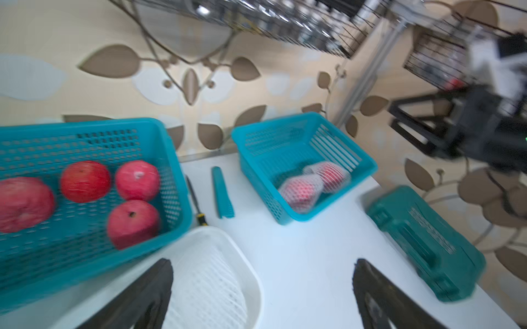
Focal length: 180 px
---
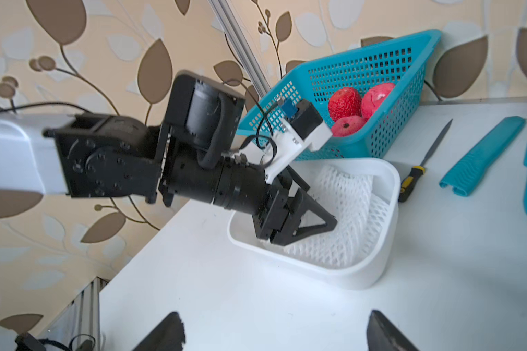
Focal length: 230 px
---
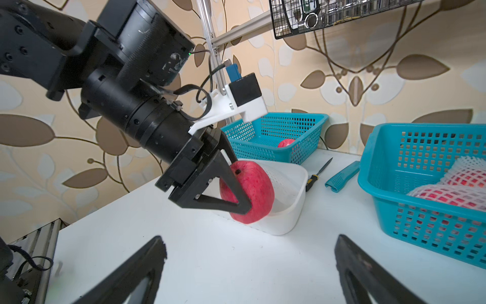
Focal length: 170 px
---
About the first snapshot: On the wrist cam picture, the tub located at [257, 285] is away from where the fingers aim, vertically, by 19.0cm down.
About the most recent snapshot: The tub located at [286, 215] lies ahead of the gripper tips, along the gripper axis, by 15.7cm.
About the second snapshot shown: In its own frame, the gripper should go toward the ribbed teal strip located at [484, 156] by 26.1cm to the right and 0.0cm up.
